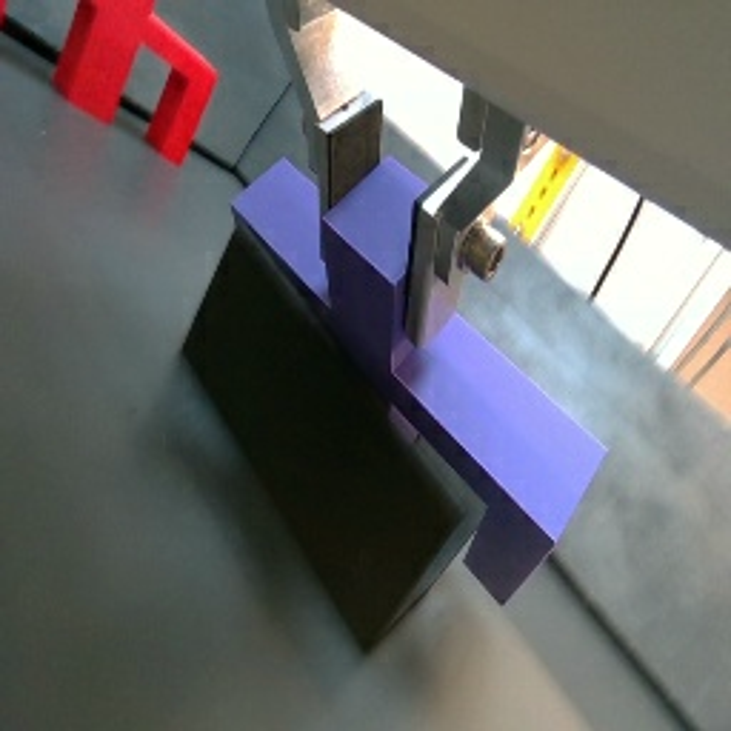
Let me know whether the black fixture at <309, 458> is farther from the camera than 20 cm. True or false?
false
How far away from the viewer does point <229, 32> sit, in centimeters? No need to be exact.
49 cm
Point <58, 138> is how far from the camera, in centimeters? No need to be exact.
26 cm
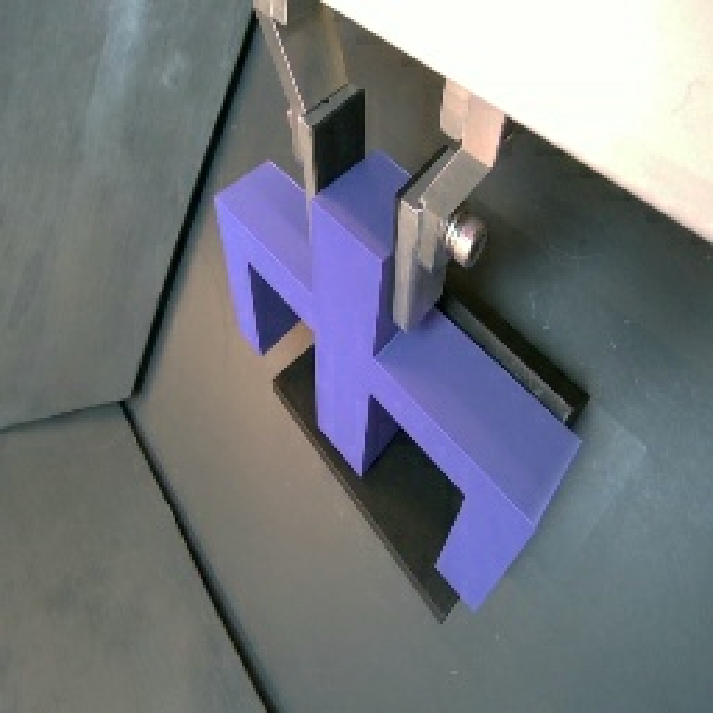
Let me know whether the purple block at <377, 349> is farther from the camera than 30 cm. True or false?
false
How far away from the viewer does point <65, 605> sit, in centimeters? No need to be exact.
31 cm
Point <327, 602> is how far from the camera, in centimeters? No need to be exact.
26 cm
